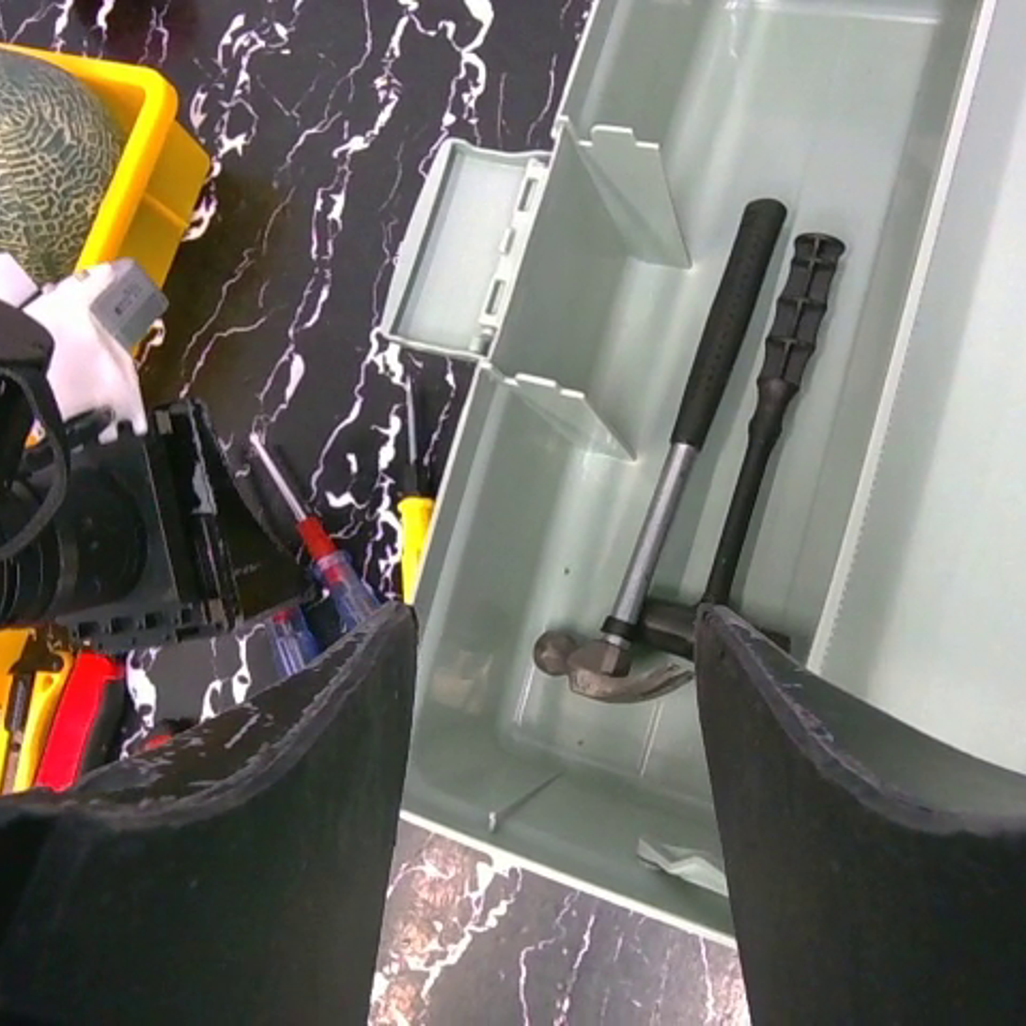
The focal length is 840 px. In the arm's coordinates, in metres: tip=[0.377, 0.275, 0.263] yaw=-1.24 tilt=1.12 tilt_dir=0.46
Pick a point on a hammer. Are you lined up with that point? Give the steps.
Hammer: at (672, 511)
Where the gripper would land if it went straight down: (707, 684)
Offset right in the picture ≈ -0.009 m
Offset up in the picture ≈ 0.073 m
Picture right, in the arm's axes = (cos(yaw), sin(yaw)) = (cos(-1.24), sin(-1.24)) = (0.325, -0.946)
Picture up, in the arm's axes = (-sin(yaw), cos(yaw)) = (0.946, 0.325)
Move = offset right × picture right + offset up × picture up = -0.009 × (0.325, -0.946) + 0.073 × (0.946, 0.325) = (0.066, 0.032) m
Target = tip + move = (0.377, 0.275) + (0.066, 0.032) = (0.443, 0.307) m
Length of the move = √(0.066² + 0.032²) = 0.073 m
Lined up (within 0.02 m)? 0.073 ≥ 0.02, so no
